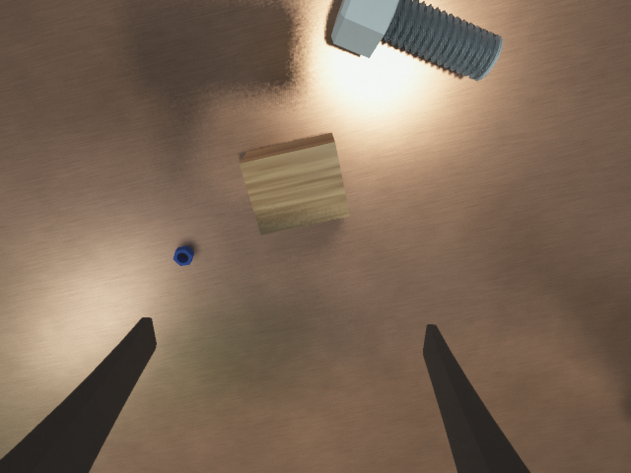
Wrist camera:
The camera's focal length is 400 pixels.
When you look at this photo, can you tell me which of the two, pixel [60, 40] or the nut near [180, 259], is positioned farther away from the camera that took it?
the nut near [180, 259]

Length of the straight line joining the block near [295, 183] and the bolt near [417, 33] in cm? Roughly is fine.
8cm

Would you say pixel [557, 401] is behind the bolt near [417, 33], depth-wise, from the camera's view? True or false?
true

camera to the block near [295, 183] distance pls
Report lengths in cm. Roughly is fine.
19cm

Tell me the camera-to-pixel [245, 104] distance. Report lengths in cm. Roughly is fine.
20cm

